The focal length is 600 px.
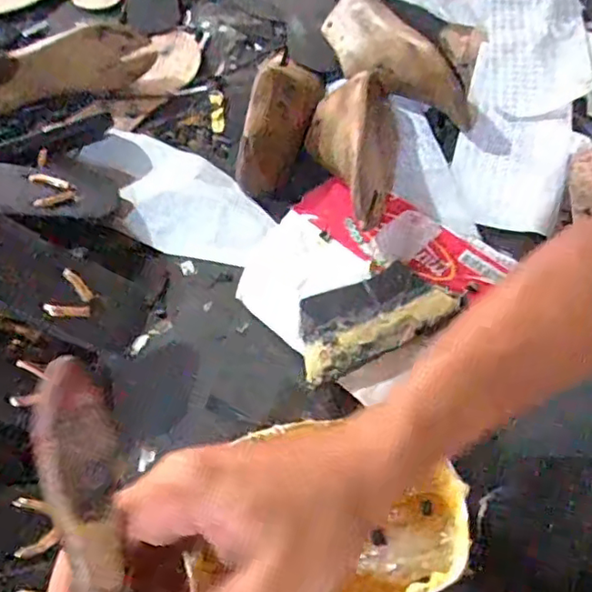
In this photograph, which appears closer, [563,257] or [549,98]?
[563,257]

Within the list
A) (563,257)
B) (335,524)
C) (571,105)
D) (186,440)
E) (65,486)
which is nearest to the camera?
(65,486)

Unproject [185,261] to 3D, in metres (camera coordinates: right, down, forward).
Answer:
(-0.112, -0.035, 0.612)

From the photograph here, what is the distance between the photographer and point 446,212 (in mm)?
623

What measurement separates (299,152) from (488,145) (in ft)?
0.73

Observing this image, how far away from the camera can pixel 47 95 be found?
70.8 cm

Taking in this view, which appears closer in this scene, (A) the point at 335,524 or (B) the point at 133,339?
(A) the point at 335,524

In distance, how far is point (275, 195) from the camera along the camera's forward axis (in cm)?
63.6

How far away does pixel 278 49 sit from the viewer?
2.504ft

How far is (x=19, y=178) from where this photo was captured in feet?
1.94

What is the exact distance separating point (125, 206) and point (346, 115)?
0.830ft

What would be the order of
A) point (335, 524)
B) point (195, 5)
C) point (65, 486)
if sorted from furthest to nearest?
point (195, 5), point (335, 524), point (65, 486)

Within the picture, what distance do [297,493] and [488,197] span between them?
49.1 centimetres

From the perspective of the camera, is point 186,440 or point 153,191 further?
point 153,191

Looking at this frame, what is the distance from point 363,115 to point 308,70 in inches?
6.55

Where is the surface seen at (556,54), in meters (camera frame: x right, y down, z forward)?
(0.328, -0.303, 0.735)

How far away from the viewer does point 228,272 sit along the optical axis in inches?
23.85

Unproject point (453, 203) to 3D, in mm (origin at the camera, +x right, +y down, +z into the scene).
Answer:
(168, -99, 629)

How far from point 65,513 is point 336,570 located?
98mm

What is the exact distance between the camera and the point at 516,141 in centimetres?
67.9

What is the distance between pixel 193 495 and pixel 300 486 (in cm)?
4.1

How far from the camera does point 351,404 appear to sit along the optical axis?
0.53m

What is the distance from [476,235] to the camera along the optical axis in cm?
60.7
